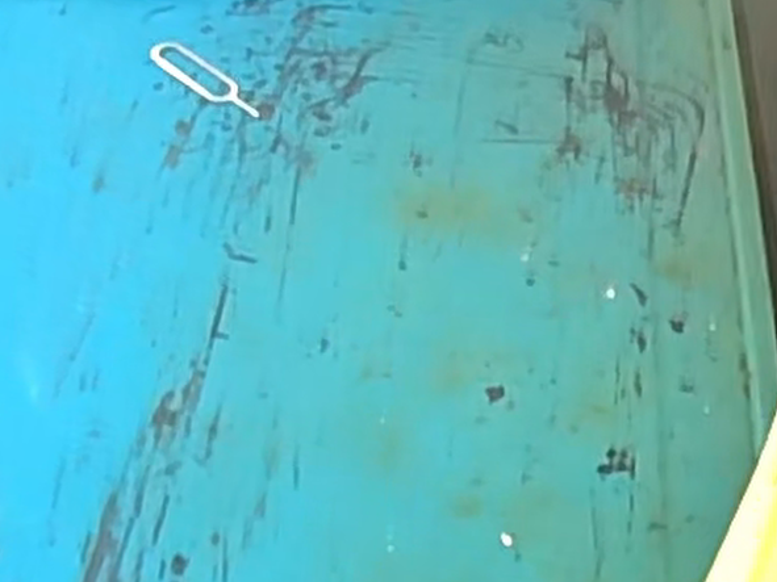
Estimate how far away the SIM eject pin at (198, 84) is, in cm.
22.9
